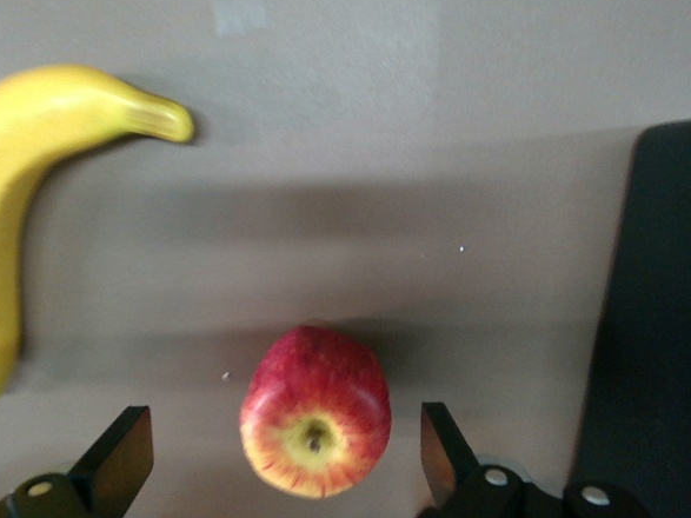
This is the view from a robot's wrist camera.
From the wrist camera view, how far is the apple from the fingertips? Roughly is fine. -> 3 cm.
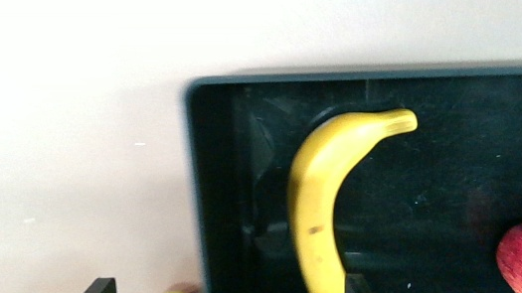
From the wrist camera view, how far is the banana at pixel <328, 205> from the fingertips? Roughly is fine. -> 14 cm.
